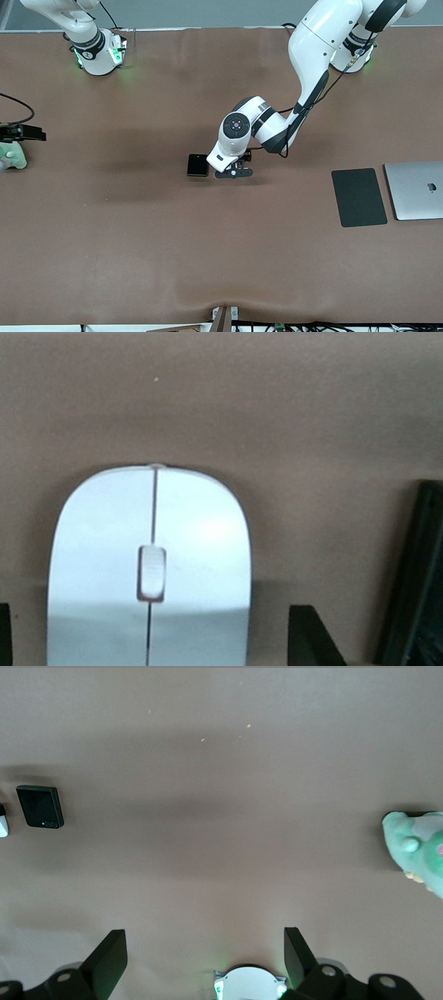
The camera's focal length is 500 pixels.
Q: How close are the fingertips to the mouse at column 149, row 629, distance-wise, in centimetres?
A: about 3.6 cm
